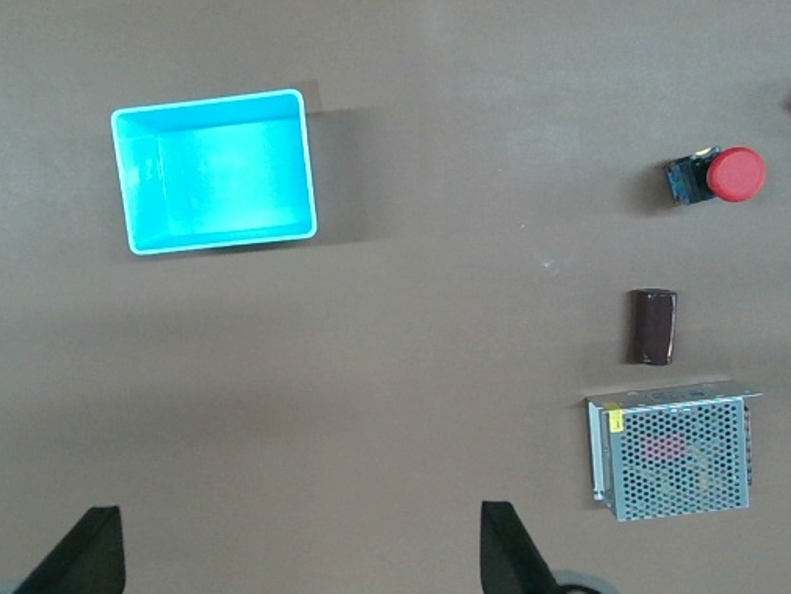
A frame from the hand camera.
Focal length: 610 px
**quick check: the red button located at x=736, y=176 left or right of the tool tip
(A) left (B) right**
B

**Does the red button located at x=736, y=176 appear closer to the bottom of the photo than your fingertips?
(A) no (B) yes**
A

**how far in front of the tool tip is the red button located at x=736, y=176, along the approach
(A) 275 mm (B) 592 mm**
A

